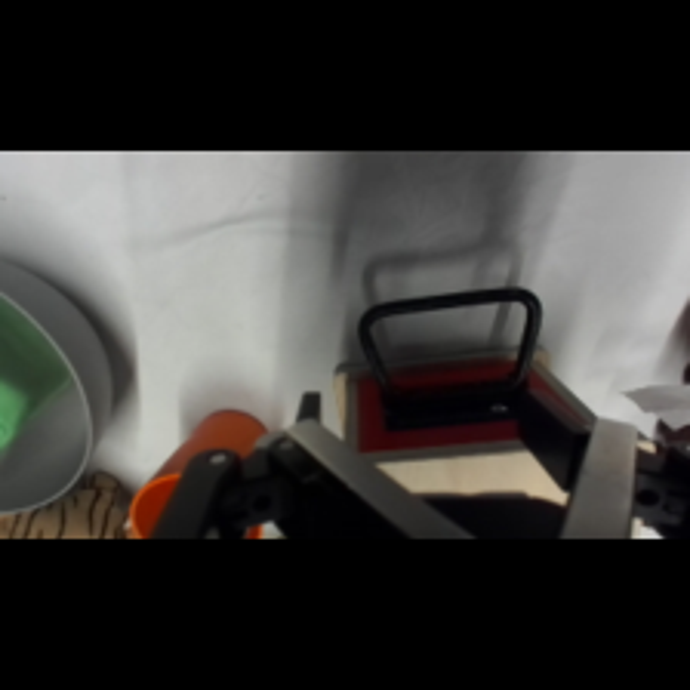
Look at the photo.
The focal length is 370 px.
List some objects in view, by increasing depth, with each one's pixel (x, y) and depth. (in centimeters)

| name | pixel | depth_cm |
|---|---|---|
| white paper piece | [660, 398] | 22.9 |
| green object | [35, 374] | 23.2 |
| orange cup | [238, 432] | 26.6 |
| gray bowl | [50, 454] | 27.9 |

